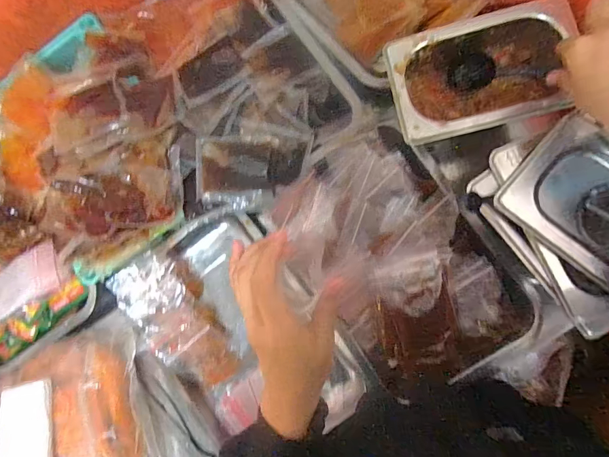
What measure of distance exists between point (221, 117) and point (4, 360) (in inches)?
17.12

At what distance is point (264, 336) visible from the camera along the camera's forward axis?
25.6 cm

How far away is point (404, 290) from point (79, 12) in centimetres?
52.0

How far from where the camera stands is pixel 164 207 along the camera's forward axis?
436 millimetres

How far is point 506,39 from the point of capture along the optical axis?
418 millimetres

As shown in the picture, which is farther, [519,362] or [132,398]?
[132,398]

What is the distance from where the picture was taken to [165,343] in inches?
17.78

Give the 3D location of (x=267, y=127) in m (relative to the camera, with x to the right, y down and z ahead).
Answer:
(-0.043, -0.115, 0.431)

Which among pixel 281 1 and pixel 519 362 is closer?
pixel 519 362

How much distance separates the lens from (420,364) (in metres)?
0.44

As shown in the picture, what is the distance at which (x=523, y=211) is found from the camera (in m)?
0.37

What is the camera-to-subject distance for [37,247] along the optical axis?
1.665 feet

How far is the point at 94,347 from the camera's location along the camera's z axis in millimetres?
470

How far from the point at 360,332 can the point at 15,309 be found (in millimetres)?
438

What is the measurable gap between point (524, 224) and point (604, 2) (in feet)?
0.61

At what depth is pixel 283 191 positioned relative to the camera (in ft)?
1.43

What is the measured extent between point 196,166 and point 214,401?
0.29 meters

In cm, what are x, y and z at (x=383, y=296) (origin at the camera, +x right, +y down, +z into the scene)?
(8.4, 7.2, 42.6)

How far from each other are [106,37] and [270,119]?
0.793ft

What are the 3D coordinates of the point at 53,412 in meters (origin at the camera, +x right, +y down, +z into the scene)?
(-0.297, 0.216, 0.445)
